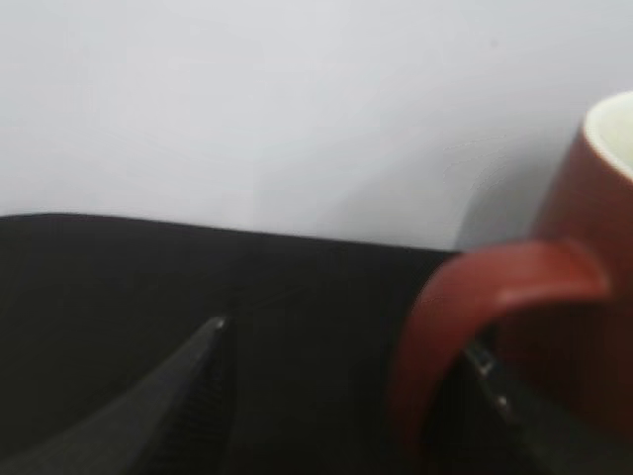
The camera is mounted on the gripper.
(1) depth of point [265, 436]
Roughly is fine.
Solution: 13 cm.
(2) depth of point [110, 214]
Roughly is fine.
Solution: 23 cm.
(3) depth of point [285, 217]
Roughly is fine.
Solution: 21 cm.
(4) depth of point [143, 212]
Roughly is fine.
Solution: 23 cm.
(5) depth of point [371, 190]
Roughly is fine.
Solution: 20 cm.
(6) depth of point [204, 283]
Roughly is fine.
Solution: 18 cm.
